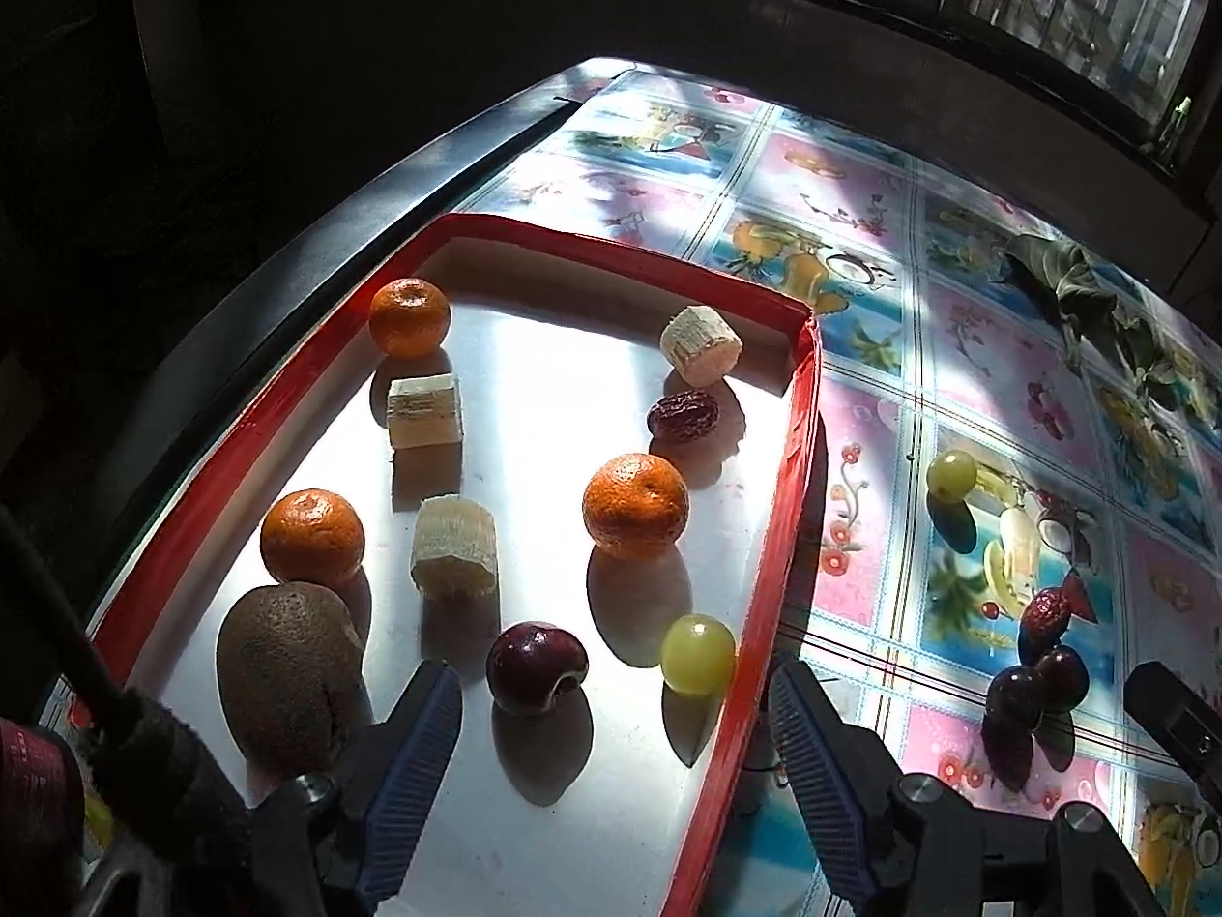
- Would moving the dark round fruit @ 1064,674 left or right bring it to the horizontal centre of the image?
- left
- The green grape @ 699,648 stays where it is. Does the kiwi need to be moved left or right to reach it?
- right
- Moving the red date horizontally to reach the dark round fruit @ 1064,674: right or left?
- right
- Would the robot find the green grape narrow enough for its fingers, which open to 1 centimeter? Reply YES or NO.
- NO
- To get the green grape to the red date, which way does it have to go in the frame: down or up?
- up
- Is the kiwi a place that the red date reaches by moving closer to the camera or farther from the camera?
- closer
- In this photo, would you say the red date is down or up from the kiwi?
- up
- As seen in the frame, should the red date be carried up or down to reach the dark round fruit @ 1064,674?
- down
